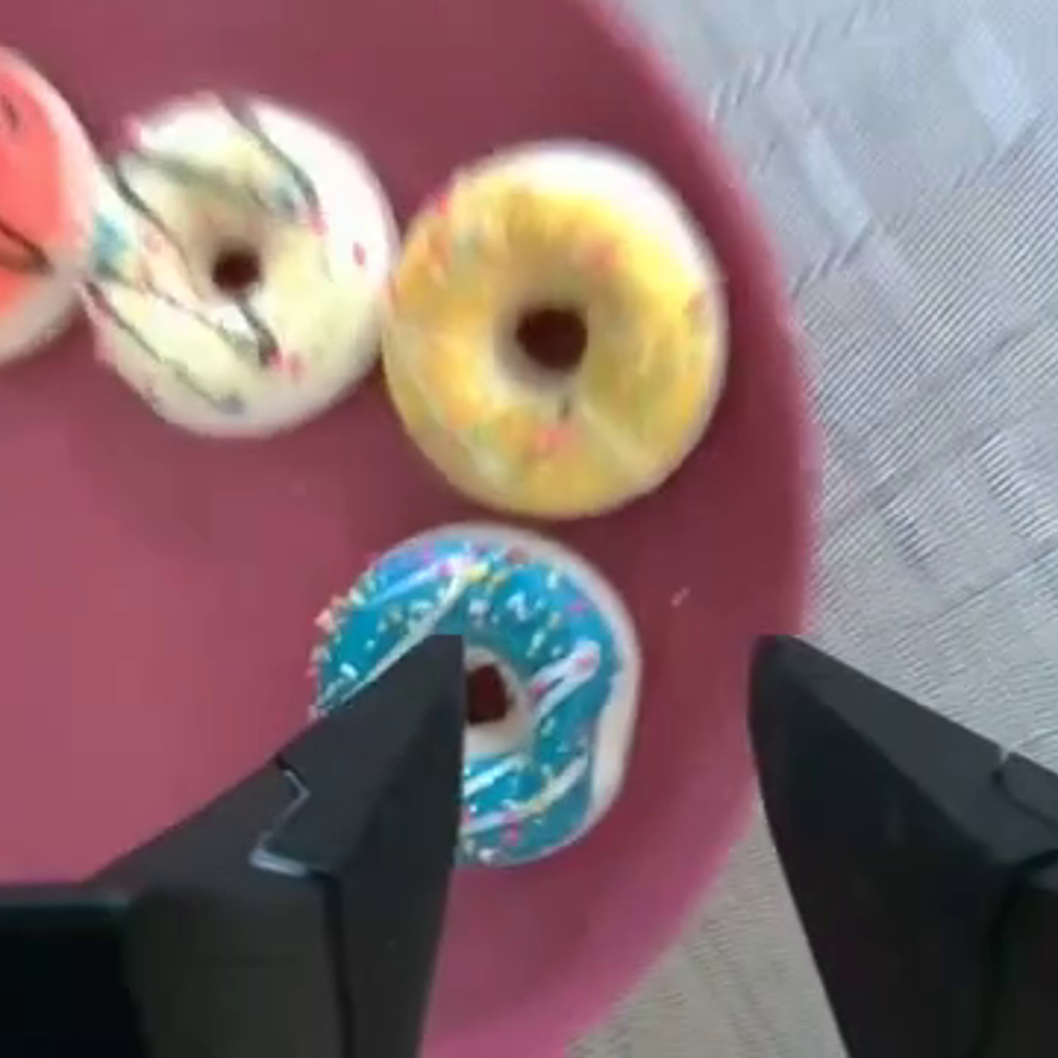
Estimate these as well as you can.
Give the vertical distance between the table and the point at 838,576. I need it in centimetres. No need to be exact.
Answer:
0 cm
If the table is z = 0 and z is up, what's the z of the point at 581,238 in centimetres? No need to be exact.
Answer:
3 cm
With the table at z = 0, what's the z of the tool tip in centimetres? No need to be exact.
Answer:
4 cm
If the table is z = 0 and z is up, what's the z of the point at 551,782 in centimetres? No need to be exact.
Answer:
2 cm
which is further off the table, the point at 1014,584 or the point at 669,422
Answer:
the point at 669,422
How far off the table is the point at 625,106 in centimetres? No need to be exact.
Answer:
2 cm
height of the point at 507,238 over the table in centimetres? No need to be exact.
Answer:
3 cm
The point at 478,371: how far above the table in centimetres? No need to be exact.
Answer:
2 cm
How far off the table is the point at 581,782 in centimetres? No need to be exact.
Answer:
2 cm
